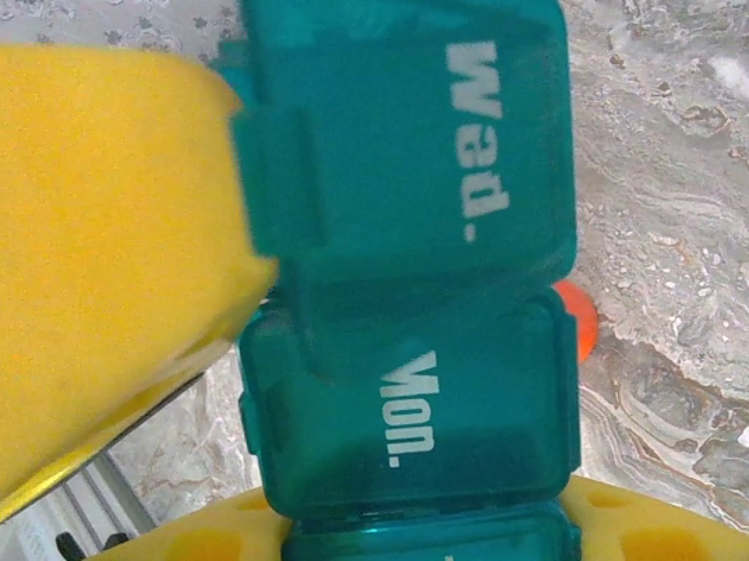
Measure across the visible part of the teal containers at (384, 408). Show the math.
True size: about 4.1 cm
Endpoints: (243, 417), (576, 397)
Size in the image = sqrt((576 - 243)^2 + (417 - 397)^2) = 334 px
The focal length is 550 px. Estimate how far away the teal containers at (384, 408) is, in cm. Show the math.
Depth = focal length * true size / size in the image = 550 * 4.1 / 334 = 6.8 cm
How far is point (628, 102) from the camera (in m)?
0.303
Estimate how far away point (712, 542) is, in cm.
6.9
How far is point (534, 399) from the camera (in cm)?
6.7
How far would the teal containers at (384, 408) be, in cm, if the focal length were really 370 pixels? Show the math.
Depth = focal length * true size / size in the image = 370 * 4.1 / 334 = 4.5 cm
